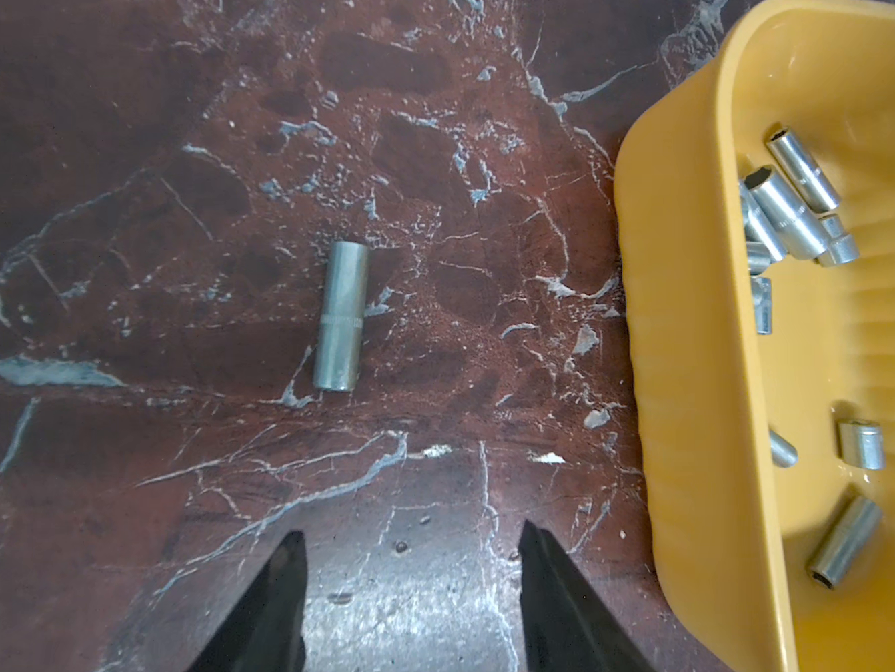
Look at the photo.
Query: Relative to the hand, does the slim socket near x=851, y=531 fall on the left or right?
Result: right
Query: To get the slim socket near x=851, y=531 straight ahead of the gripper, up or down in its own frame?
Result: down
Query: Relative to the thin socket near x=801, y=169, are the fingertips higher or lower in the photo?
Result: lower
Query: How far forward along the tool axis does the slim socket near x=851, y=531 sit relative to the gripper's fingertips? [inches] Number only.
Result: 3.3
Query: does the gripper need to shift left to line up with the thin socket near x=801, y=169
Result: no
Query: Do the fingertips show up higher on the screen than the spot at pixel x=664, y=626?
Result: yes
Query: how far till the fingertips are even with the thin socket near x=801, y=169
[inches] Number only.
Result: 6.5
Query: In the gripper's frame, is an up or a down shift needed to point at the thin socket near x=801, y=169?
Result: up
